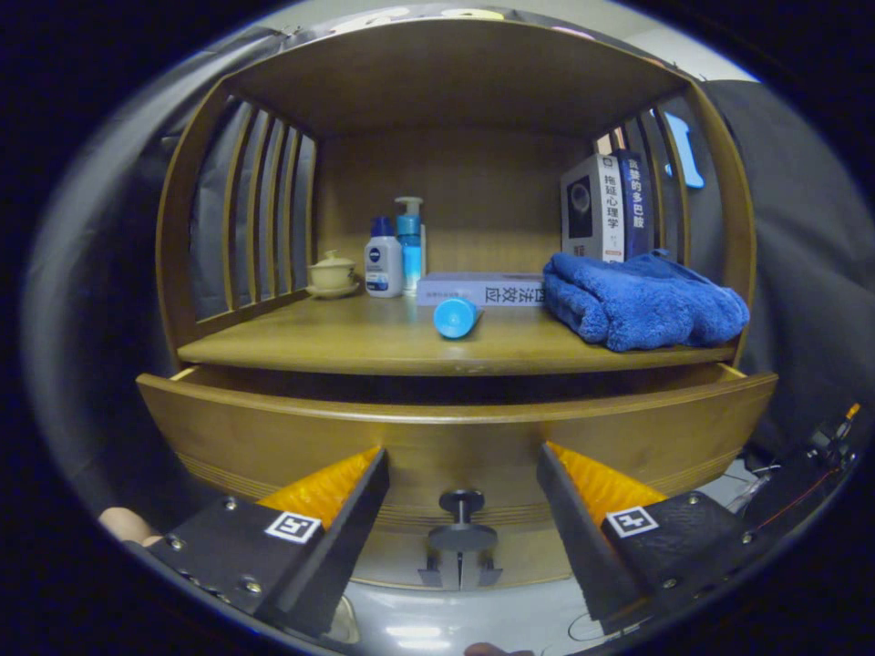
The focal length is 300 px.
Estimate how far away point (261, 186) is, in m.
0.275
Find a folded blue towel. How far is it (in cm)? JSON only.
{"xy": [644, 300], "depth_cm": 18.8}
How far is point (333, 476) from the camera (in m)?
0.105
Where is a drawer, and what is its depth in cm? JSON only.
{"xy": [458, 436], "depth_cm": 13.9}
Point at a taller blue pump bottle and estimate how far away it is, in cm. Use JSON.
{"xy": [409, 242], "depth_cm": 43.1}
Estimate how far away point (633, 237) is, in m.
0.332
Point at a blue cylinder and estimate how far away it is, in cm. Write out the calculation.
Pixel: (456, 317)
Opposite edges: (433, 318), (478, 318)
Size in pixels = 478 - 433 = 45 px
True size ~ 3.4 cm
Depth = focal length * true size / size in pixels = 300 * 3.4 / 45 = 22.7 cm
